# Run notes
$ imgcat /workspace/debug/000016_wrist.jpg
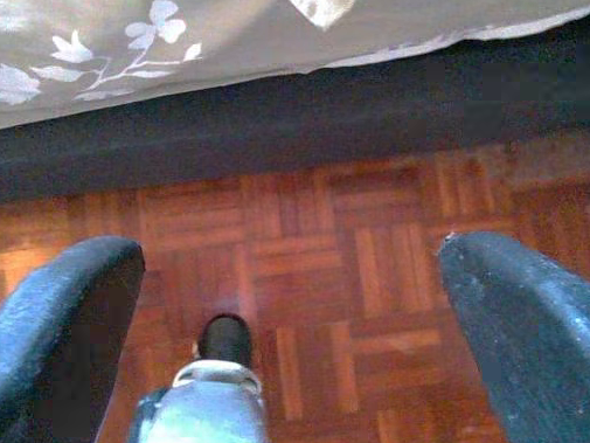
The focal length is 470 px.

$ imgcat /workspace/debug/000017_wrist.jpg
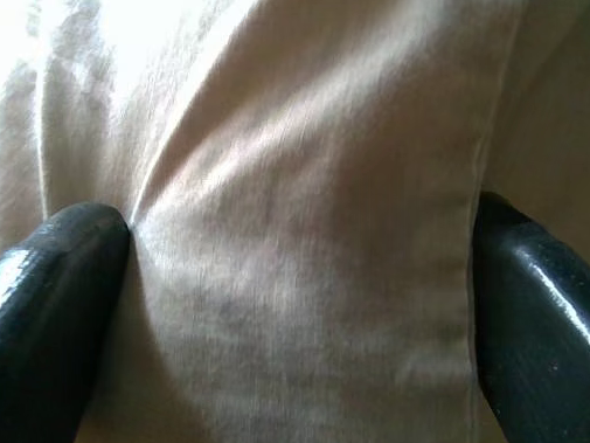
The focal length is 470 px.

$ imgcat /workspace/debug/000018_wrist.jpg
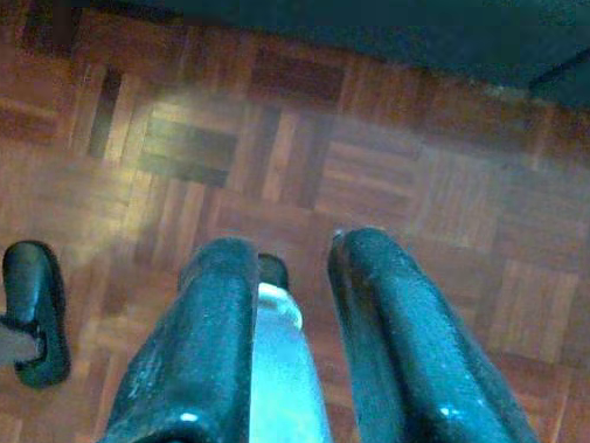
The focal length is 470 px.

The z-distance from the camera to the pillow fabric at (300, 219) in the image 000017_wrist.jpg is seven centimetres.
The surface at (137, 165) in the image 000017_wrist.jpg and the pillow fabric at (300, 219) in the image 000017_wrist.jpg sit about four centimetres from each other.
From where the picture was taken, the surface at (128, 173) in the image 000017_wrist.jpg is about nine centimetres away.
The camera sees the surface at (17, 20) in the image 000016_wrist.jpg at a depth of twenty-seven centimetres.
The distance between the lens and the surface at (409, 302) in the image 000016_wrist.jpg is sixty-nine centimetres.
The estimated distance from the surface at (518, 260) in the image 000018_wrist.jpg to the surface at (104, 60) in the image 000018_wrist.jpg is sixty-six centimetres.
